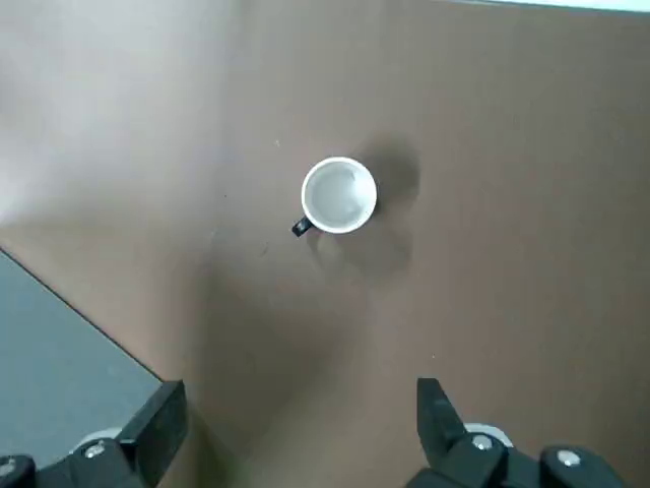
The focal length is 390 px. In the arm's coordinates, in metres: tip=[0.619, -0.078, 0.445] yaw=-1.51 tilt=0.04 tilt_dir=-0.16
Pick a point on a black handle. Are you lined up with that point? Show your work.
Black handle: at (302, 227)
Going straight down, the gripper lands at: (319, 259)
Offset right in the image ≈ -0.022 m
Offset up in the image ≈ 0.050 m
Image right, in the arm's axes = (cos(yaw), sin(yaw)) = (cos(-1.51), sin(-1.51)) = (0.061, -0.998)
Image up, in the arm's axes = (-sin(yaw), cos(yaw)) = (0.998, 0.061)
Move = offset right × image right + offset up × image up = -0.022 × (0.061, -0.998) + 0.050 × (0.998, 0.061) = (0.049, 0.025) m
Target = tip + move = (0.619, -0.078) + (0.049, 0.025) = (0.668, -0.053) m
Length of the move = √(0.049² + 0.025²) = 0.055 m
Lined up (within 0.02 m)? 0.055 ≥ 0.02, so no
